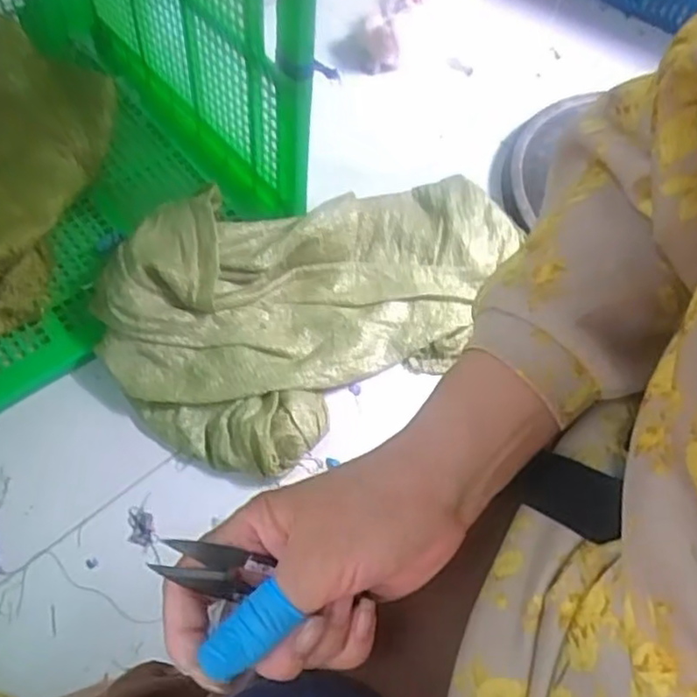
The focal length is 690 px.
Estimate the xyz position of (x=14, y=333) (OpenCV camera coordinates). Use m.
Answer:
(-0.437, -0.020, 0.888)

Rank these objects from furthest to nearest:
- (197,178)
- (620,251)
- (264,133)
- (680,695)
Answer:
(197,178) > (264,133) > (620,251) > (680,695)

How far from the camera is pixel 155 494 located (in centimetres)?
82.3

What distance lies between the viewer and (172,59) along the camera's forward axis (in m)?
1.001

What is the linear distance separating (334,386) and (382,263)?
0.685 feet

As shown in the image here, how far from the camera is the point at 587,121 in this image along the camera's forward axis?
33.1cm

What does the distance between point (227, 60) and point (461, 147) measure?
2.124 ft

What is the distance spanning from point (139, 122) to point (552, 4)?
2.645 ft

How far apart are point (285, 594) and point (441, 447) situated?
85 millimetres

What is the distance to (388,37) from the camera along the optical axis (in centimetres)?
122.0

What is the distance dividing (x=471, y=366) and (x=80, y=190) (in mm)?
859

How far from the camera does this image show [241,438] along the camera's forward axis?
820 millimetres

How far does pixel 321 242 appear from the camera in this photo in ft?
3.145

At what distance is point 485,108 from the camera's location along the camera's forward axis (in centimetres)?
133.3

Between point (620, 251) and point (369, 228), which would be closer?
point (620, 251)

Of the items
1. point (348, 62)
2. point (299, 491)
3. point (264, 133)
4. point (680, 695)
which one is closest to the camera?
point (680, 695)

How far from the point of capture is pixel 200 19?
0.889 metres

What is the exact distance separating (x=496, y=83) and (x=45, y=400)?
0.951 metres

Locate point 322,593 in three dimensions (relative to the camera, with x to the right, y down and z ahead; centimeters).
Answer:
(-1.0, 9.2, 25.5)

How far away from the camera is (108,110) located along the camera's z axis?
1.064 metres

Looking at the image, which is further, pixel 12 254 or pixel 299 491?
pixel 12 254

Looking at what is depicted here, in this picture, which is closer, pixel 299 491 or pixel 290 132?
pixel 299 491

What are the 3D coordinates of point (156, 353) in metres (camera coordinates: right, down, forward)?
(-0.245, 0.007, 0.871)
